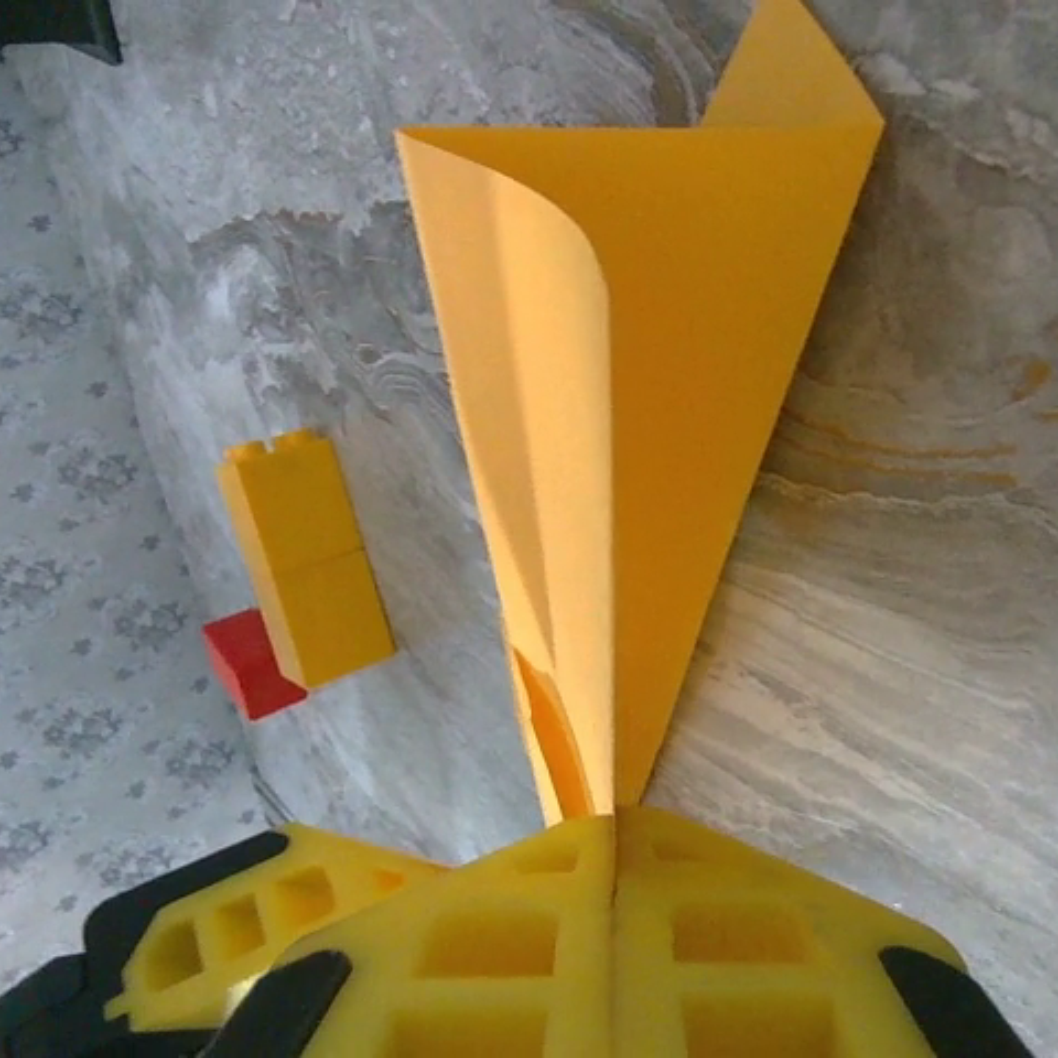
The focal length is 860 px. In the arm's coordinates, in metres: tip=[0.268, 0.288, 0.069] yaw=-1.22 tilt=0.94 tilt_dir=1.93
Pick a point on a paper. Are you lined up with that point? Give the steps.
Paper: pixel (629, 276)
Spot straight below the gripper: (912, 681)
Gap right in the picture ~ -0.016 m
Gap up in the picture ~ 0.057 m
Picture right, in the arm's axes = (cos(yaw), sin(yaw)) = (cos(-1.22), sin(-1.22)) = (0.344, -0.939)
Picture up, in the arm's axes = (-sin(yaw), cos(yaw)) = (0.939, 0.344)
Move = gap right * picture right + gap up * picture up = -0.016 * (0.344, -0.939) + 0.057 * (0.939, 0.344) = (0.048, 0.035) m
Target = tip + move = (0.268, 0.288) + (0.048, 0.035) = (0.316, 0.323) m
Length of the move = sqrt(0.048**2 + 0.035**2) = 0.059 m
Lined up (within 0.02 m)? 0.059 >= 0.02, so no
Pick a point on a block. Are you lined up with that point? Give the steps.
Block: pixel (236, 640)
Spot straight below the gripper: (912, 681)
Gap right in the picture ~ -0.345 m
Gap up in the picture ~ -0.159 m (as if seen from straight overhead; perspective puts the point's pixel above the landing spot)
Picture right, in the arm's axes = (cos(yaw), sin(yaw)) = (cos(-1.22), sin(-1.22)) = (0.344, -0.939)
Picture up, in the arm's axes = (-sin(yaw), cos(yaw)) = (0.939, 0.344)
Move = gap right * picture right + gap up * picture up = -0.345 * (0.344, -0.939) + (-0.159) * (0.939, 0.344) = (-0.268, 0.269) m
Target = tip + move = (0.268, 0.288) + (-0.268, 0.269) = (0.000, 0.557) m
Length of the move = sqrt((-0.268)**2 + 0.269**2) = 0.380 m
Lined up (within 0.02 m)? 0.380 >= 0.02, so no
